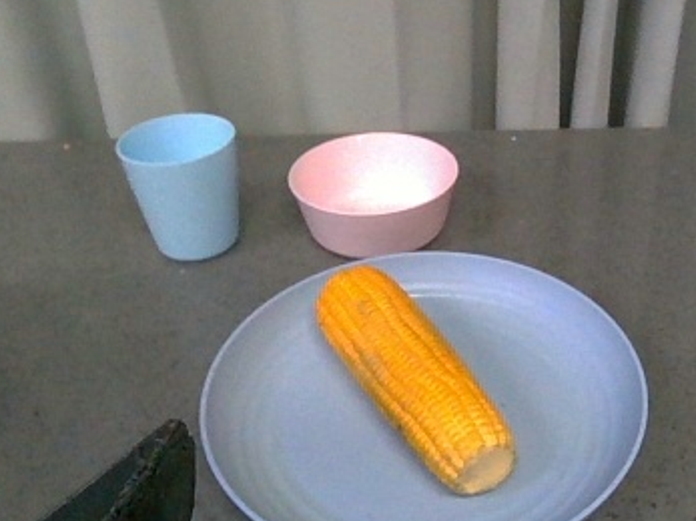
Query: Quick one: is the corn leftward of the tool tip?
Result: Yes
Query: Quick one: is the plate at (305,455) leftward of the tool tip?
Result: Yes
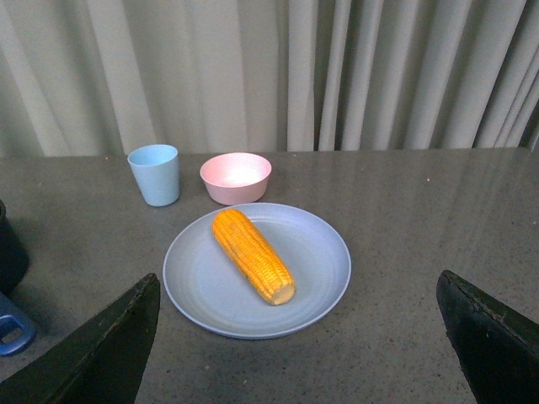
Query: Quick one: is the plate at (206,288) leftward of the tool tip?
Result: Yes
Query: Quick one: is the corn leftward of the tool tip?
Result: Yes
